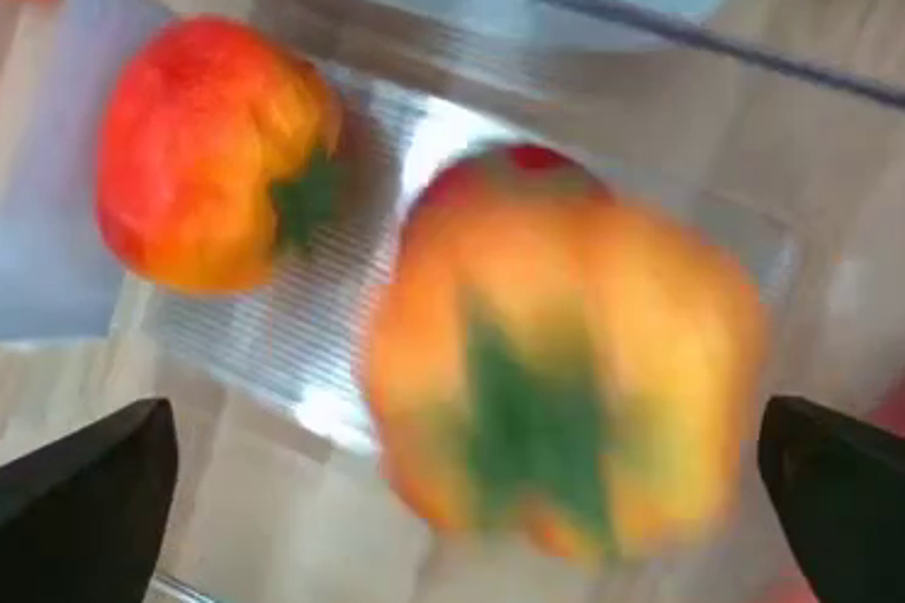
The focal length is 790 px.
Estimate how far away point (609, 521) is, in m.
0.15
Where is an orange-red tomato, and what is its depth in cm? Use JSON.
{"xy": [220, 164], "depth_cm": 21.0}
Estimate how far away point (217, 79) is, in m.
0.21
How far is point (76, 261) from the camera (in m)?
0.26
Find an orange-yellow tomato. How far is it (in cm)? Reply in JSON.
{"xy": [570, 327], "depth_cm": 14.1}
